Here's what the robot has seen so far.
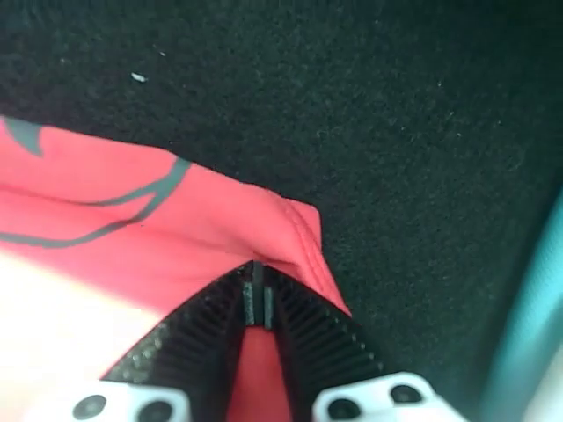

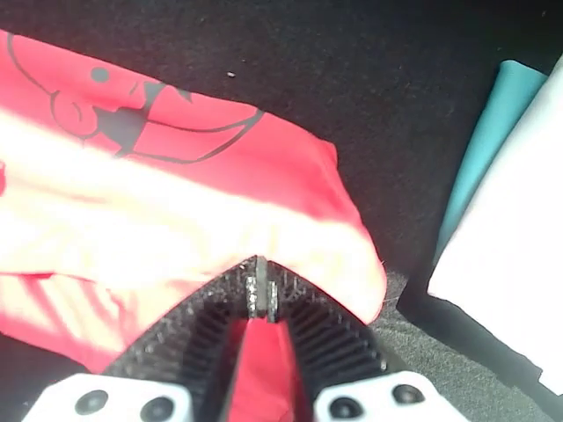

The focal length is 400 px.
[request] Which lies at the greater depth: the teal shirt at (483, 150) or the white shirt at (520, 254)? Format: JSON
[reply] {"answer": "teal shirt"}
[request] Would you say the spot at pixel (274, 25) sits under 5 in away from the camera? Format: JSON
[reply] {"answer": false}
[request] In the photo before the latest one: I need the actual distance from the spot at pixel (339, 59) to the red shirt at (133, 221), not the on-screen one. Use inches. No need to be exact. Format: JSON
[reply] {"answer_in": 3}
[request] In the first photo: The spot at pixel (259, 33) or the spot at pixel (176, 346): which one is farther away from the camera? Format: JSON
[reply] {"answer": "spot at pixel (259, 33)"}
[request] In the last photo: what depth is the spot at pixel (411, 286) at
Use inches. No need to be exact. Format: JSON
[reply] {"answer_in": 10}
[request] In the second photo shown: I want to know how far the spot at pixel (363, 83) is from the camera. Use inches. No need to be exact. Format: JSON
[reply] {"answer_in": 9}
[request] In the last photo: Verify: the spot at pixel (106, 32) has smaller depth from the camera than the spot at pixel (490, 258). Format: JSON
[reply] {"answer": false}
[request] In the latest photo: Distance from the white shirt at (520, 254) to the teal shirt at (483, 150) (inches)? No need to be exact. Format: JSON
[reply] {"answer_in": 3}
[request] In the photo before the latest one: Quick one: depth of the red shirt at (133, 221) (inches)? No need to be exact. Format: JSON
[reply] {"answer_in": 5}
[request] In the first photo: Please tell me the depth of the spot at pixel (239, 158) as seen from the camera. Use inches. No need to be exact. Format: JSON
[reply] {"answer_in": 5}
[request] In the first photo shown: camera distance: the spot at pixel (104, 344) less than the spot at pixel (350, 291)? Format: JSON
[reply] {"answer": true}
